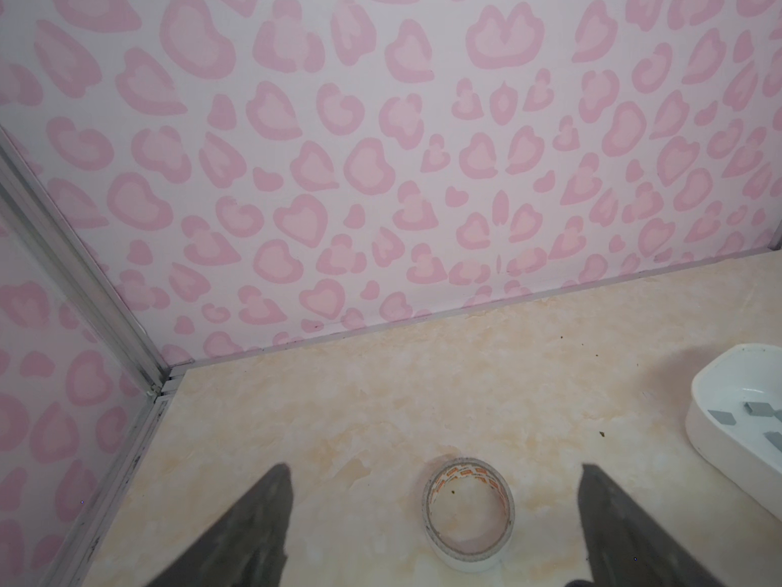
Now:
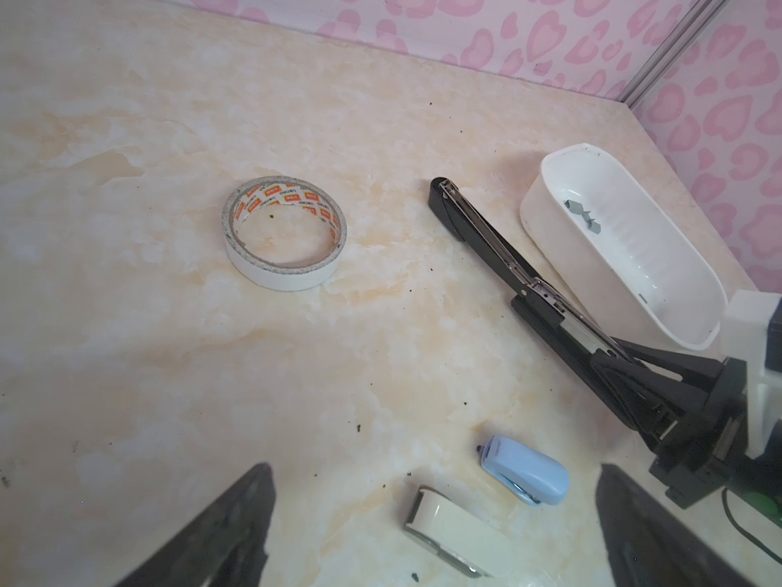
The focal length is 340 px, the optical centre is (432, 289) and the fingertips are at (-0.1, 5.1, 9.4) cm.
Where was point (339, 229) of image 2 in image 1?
[507, 502]
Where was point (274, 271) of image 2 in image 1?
[463, 559]
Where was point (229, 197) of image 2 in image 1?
[424, 487]
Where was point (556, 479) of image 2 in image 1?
out of view
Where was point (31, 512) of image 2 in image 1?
out of view
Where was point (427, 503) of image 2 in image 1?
out of view
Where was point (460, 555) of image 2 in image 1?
out of view
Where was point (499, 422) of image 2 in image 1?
out of view
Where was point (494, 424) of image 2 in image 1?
out of view
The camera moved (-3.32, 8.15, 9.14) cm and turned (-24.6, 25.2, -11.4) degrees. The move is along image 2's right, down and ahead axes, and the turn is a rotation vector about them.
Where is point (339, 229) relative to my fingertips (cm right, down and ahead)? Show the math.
Same point in image 1: (507, 502)
Lens distortion: small, but non-square pixels can throw off triangulation
Estimated depth ≈ 28.4 cm
Right of the camera ≈ -7.7 cm
Down from the camera ≈ -4.6 cm
Offset = (right, down, depth) - fingertips = (-7.7, -4.6, 28.4) - (-0.1, 5.1, 9.4) = (-7.6, -9.7, 19.0) cm
If I closed now, would that point be between the fingertips? no
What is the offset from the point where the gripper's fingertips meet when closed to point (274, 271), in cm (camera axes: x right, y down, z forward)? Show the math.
Same point in image 1: (463, 559)
Lens distortion: small, but non-square pixels can throw off triangulation
Estimated depth ≈ 24.6 cm
Right of the camera = (x - centre x) · depth / focal length = (274 - 432) · 24.6 / 340 = -11.4 cm
Down from the camera = (y - centre y) · depth / focal length = (271 - 289) · 24.6 / 340 = -1.3 cm
Offset = (right, down, depth) - fingertips = (-11.4, -1.3, 24.6) - (-0.1, 5.1, 9.4) = (-11.3, -6.4, 15.2) cm
If I closed now, would that point be between the fingertips? no
